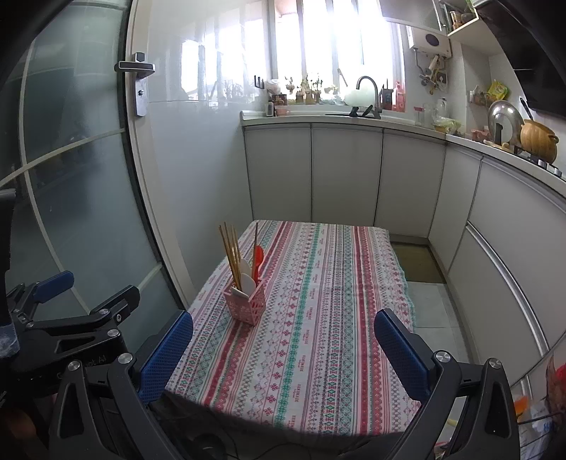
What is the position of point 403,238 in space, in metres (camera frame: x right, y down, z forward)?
(0.803, -0.069, 1.310)

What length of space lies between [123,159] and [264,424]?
63.4 centimetres

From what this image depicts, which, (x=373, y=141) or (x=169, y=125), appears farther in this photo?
(x=373, y=141)

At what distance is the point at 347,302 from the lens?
0.565 m

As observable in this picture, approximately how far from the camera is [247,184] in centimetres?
134.1

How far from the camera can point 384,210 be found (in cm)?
123.9

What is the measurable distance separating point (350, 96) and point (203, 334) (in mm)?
1581

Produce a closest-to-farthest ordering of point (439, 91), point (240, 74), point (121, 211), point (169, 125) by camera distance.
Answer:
point (121, 211) → point (169, 125) → point (240, 74) → point (439, 91)

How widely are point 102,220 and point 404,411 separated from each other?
2.411 feet

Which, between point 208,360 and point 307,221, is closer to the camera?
point 208,360

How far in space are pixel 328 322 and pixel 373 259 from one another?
319 millimetres

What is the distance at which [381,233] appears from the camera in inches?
33.88

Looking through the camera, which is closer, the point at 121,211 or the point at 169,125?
the point at 121,211

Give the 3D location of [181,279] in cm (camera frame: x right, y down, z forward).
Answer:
(-31.8, 9.5, 61.8)

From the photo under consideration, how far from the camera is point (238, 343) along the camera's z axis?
47.3 centimetres

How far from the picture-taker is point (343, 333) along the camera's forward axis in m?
0.485

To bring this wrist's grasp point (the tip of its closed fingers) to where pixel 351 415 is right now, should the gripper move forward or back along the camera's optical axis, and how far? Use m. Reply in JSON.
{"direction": "forward", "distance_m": 0.186}

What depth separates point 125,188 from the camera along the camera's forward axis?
1.272 ft

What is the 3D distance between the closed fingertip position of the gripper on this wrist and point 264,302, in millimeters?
438

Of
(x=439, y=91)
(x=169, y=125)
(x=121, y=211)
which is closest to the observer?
(x=121, y=211)

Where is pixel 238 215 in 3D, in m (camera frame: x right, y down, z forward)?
(-0.276, -0.196, 1.275)

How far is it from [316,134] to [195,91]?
690 mm

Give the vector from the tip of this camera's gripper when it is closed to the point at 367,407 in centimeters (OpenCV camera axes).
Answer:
(16.3, 27.8, 19.5)

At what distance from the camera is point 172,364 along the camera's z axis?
0.085 m

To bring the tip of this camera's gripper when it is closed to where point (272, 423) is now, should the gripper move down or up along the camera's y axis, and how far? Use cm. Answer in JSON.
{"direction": "down", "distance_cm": 29.5}

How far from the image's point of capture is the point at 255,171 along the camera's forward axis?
4.285ft

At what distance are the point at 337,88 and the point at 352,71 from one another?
0.729ft
